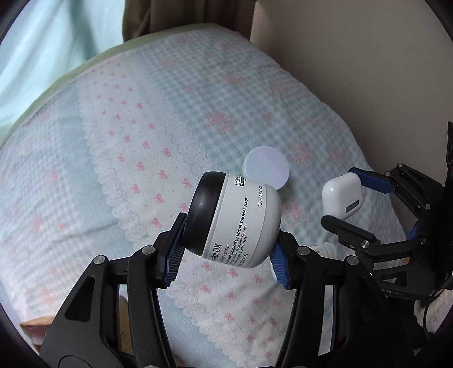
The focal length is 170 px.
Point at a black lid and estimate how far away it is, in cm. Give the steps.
Pixel: (205, 199)
Edge pixels: (189, 207), (214, 214)
Apparent size = √((214 − 189)² + (214 − 207)²) = 26 px
Actual size ≈ 1.4 cm
Depth = focal length × actual size ÷ apparent size = 170 × 1.4 ÷ 26 = 9.2 cm
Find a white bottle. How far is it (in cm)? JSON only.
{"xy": [233, 220], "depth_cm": 8.4}
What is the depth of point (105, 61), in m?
0.314
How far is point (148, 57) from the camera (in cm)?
33.6
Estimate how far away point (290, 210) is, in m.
0.271
